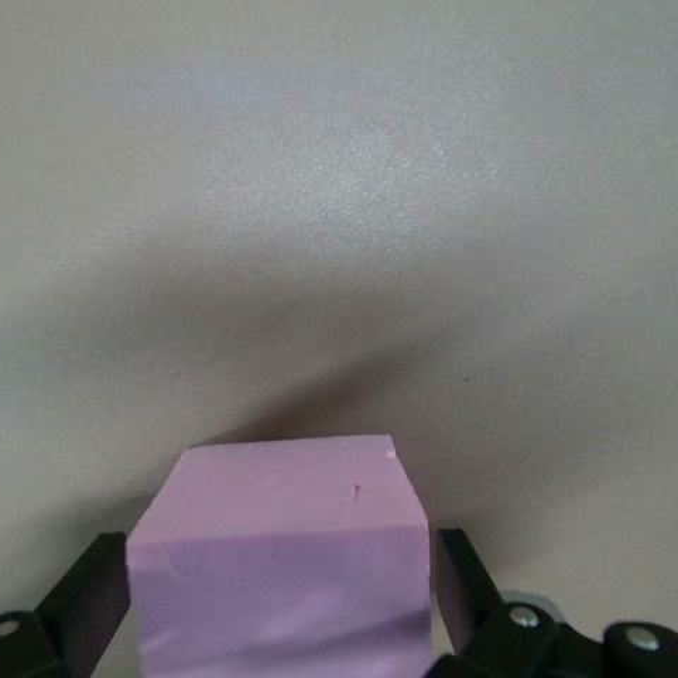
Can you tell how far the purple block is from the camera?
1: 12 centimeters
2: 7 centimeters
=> 1
